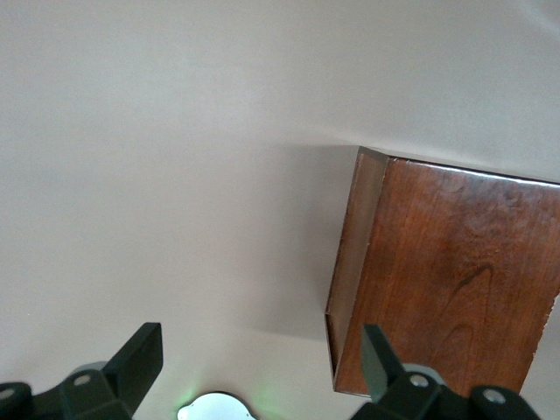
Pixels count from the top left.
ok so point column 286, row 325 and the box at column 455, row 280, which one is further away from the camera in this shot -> point column 286, row 325
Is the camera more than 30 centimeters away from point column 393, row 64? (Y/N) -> Y.
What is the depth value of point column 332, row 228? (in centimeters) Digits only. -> 65.1
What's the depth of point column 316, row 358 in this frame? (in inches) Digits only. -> 28.5
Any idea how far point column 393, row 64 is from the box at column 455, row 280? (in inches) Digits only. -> 14.5
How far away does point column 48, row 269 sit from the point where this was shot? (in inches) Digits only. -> 27.8
